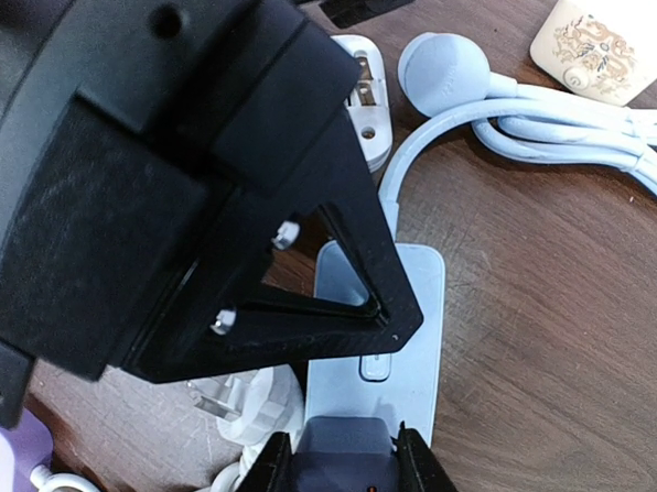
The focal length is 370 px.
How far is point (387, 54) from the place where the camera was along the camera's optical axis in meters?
0.166

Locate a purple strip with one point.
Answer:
(0, 462)

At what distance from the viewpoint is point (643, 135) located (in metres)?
0.129

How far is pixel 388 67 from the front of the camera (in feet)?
0.541

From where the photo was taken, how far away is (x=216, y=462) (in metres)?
0.140

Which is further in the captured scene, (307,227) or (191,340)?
(307,227)

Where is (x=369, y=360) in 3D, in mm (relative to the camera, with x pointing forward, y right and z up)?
(115, 13, -37)

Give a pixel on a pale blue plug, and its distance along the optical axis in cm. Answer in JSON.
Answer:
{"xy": [441, 75], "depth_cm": 13.0}

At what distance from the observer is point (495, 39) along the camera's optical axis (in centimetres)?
16.5

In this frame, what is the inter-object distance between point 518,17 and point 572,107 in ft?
0.261

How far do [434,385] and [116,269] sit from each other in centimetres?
10.8

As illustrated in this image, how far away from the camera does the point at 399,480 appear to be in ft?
0.262

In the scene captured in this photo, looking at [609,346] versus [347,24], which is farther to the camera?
[609,346]

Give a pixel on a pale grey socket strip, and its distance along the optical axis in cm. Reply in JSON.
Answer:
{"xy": [419, 362], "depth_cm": 11.5}

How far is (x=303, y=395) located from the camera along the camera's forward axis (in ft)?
0.407

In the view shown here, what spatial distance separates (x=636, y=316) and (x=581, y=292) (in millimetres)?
39

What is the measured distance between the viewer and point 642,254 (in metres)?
0.142

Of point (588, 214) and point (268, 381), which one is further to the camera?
point (588, 214)

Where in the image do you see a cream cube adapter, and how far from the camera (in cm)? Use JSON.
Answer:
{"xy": [601, 37], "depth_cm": 11.4}

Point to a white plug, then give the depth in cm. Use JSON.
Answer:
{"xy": [364, 98], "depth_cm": 14.1}

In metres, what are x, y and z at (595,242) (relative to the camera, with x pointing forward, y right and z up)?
(0.145, 0.126, 0.002)

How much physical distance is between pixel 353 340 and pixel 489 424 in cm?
8.8
